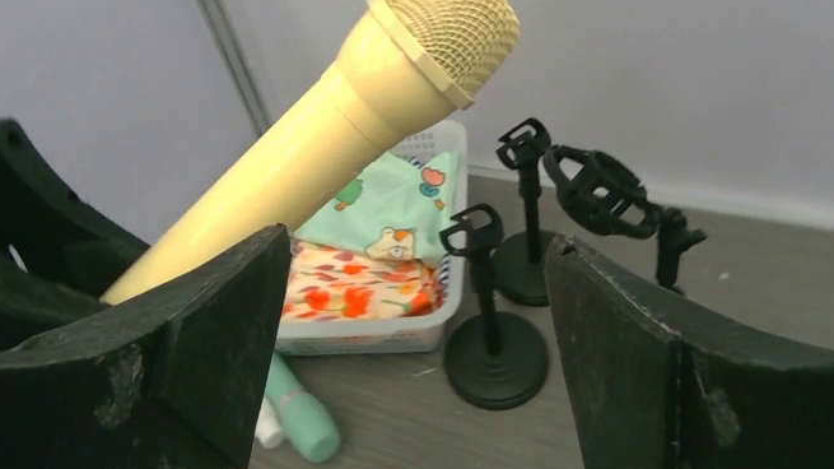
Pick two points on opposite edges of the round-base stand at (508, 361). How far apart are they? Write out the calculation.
Physical size ≈ 10.9 cm
Opposite edges: (445, 361), (548, 361)
Apparent size = 548 - 445 = 103 px
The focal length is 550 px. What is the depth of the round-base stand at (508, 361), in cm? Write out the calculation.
Depth = focal length * physical size / apparent size = 550 * 10.9 / 103 = 58.2 cm
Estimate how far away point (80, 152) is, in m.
0.743
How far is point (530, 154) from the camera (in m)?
0.551
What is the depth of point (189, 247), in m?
0.196
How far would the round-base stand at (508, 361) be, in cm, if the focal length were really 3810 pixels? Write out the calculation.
Depth = focal length * physical size / apparent size = 3810 * 10.9 / 103 = 403.2 cm
